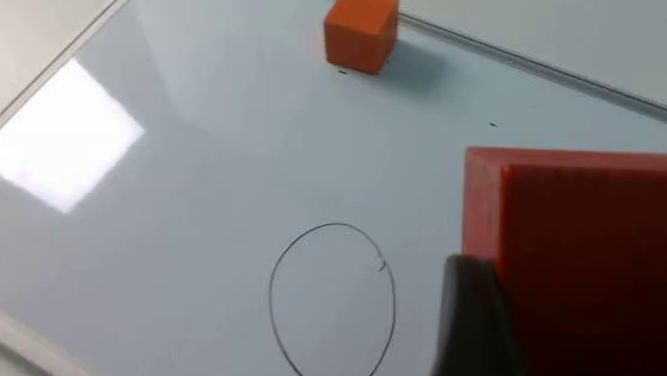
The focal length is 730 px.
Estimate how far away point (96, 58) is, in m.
0.65
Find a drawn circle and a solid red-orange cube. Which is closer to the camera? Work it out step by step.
Drawn circle: at (331, 283), depth ~ 51.6 cm
Solid red-orange cube: at (362, 17), depth ~ 59.5 cm
Comparison: 51.6 < 59.5
Closer to the camera: drawn circle
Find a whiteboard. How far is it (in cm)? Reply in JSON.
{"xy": [214, 202], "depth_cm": 55.8}
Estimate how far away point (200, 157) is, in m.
0.58
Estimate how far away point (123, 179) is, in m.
0.57
